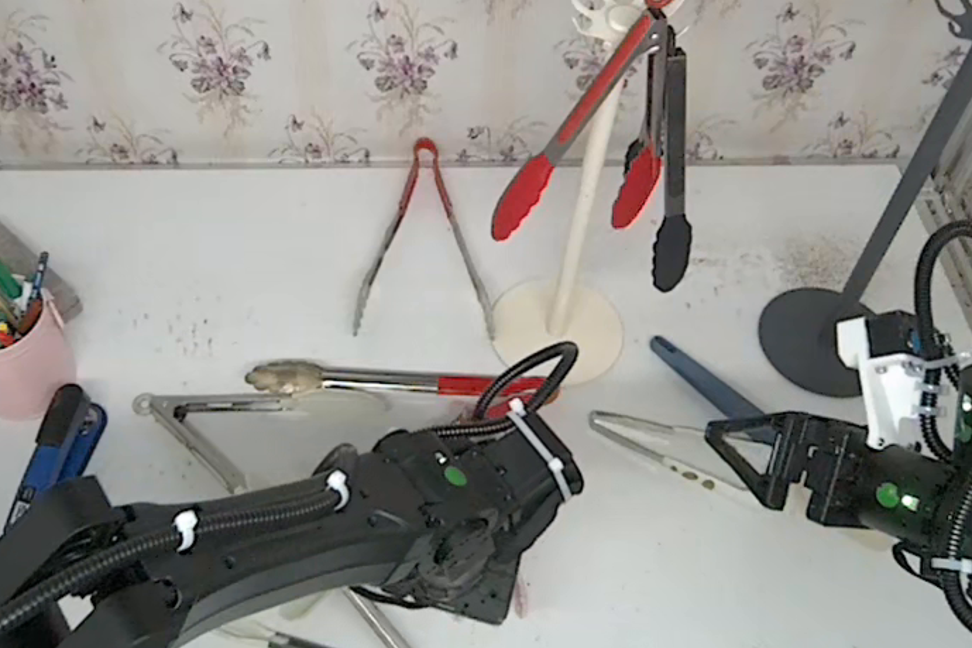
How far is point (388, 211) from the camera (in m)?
1.19
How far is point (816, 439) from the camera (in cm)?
67.3
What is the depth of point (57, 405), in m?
0.96
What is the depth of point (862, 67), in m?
1.19
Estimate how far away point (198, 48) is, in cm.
115.6
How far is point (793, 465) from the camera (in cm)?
66.3
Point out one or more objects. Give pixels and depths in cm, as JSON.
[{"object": "red silicone tip tongs", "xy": [528, 181], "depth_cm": 83.9}, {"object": "black silicone tip tongs", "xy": [673, 244], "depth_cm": 87.7}, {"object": "dark grey utensil rack stand", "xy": [800, 324], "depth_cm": 110.0}]
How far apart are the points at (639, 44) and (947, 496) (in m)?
0.36
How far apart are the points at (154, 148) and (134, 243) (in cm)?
12.0
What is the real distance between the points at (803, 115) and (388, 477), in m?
0.85
